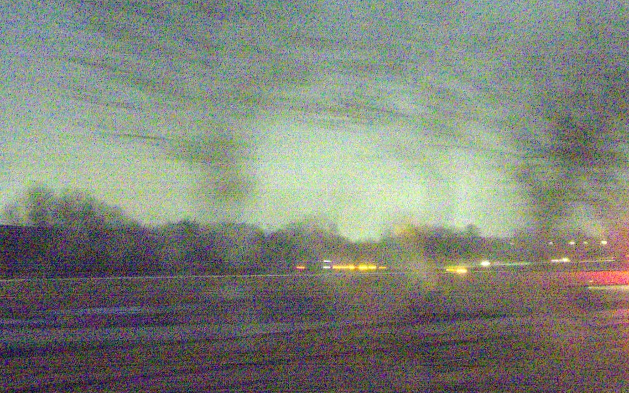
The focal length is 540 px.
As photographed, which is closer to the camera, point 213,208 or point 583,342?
point 583,342

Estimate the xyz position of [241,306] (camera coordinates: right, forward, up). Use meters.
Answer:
(-0.54, 3.94, -0.78)

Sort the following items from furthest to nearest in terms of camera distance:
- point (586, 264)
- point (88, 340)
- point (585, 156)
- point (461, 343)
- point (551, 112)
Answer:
point (88, 340)
point (551, 112)
point (585, 156)
point (586, 264)
point (461, 343)

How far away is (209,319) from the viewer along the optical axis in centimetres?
831

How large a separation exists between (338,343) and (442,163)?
29.6 feet

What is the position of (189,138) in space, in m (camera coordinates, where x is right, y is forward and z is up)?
(-1.95, 8.42, 0.86)

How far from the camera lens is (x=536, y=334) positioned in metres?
5.48

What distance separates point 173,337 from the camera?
16146 mm

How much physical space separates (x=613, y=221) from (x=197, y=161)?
1492 centimetres

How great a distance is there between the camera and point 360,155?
39.0 feet

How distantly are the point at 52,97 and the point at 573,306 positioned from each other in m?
6.51

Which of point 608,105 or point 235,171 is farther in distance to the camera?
point 608,105

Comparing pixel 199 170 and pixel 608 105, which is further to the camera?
pixel 608 105

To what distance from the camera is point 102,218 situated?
5309 cm

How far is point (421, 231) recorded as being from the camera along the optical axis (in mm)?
11566

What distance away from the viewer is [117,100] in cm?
726

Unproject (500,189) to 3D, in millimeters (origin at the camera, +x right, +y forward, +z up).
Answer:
(5825, 17497, 180)

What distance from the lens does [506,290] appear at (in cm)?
555

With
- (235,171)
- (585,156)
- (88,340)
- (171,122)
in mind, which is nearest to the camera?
(235,171)

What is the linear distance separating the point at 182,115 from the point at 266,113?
4.05 feet

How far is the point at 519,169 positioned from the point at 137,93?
1021 cm

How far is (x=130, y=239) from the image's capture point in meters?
52.3

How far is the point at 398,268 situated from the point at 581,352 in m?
4.47
